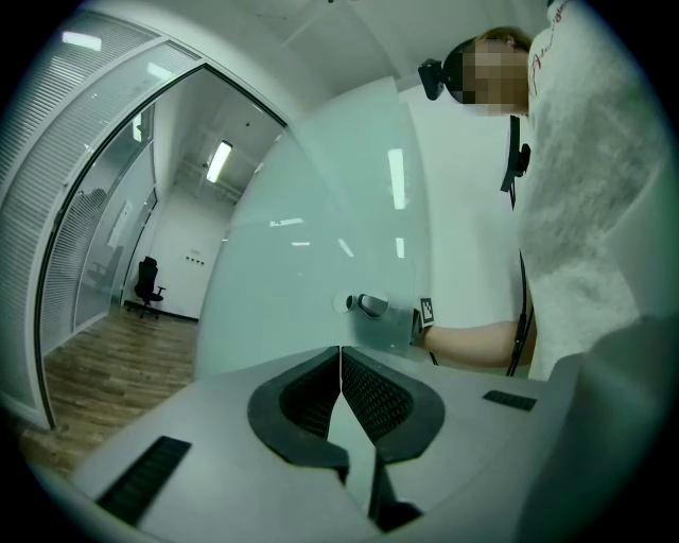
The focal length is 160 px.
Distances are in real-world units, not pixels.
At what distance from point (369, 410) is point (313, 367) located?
0.04 m

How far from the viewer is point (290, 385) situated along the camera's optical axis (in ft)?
0.21

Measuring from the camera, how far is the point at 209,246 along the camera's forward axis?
325.6 centimetres

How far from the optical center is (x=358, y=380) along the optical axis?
87 mm

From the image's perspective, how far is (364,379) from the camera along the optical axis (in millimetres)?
81

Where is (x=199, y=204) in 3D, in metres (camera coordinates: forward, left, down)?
(2.933, 3.286, -1.561)

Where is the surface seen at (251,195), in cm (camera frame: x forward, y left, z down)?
(79.8, 49.3, -42.3)

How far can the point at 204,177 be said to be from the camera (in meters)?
2.38

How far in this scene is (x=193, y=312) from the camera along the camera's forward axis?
2.97m

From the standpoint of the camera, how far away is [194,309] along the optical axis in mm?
2992

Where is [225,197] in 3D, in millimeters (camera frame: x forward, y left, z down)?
(3431, 2927, -1867)

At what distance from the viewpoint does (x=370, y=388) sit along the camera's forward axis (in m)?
0.08

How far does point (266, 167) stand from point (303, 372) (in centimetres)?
113.8

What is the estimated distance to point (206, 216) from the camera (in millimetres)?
3114
